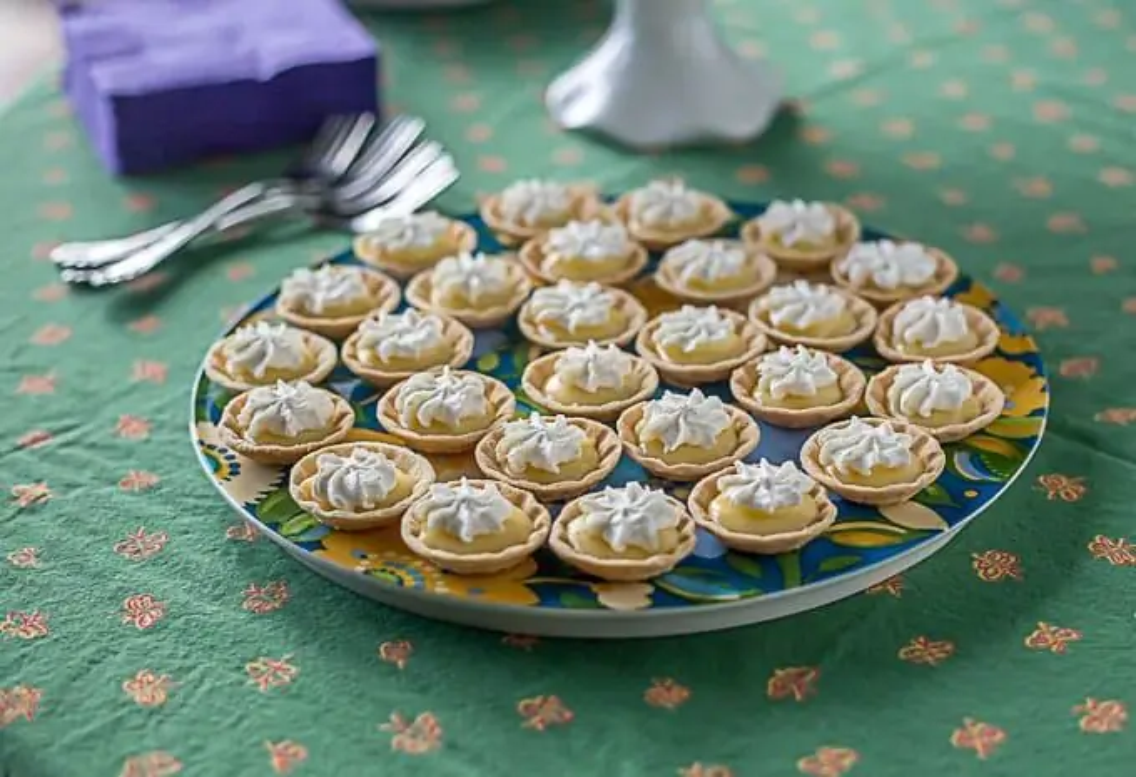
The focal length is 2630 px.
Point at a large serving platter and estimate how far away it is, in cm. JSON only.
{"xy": [705, 570], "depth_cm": 85.0}
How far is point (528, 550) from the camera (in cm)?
85.1
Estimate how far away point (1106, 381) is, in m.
0.999
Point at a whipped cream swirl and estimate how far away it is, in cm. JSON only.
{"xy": [627, 517], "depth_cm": 85.5}
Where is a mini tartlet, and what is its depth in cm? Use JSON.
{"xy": [475, 527], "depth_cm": 85.5}
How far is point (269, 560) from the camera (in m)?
0.894
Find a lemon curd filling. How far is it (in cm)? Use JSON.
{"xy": [483, 542], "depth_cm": 85.4}
